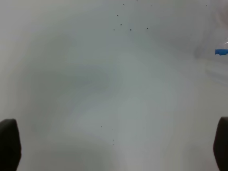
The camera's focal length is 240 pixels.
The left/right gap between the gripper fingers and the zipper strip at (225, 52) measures 21 centimetres to the right.
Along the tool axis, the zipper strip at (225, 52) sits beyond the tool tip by 33 centimetres.
